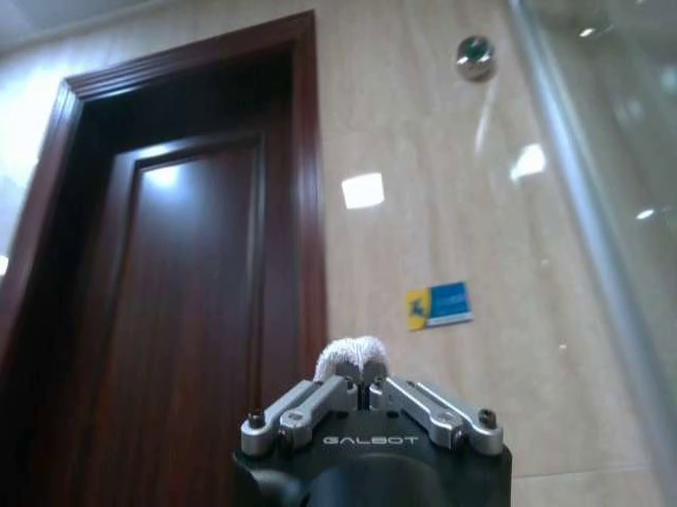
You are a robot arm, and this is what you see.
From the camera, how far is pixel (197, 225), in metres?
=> It's 0.951 m away.
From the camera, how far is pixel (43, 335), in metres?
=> It's 0.852 m away.
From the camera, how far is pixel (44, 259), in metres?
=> It's 0.878 m away.
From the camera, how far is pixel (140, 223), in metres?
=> It's 0.987 m away.
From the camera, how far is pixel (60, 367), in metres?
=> It's 0.865 m away.
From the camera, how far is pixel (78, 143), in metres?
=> It's 1.012 m away.
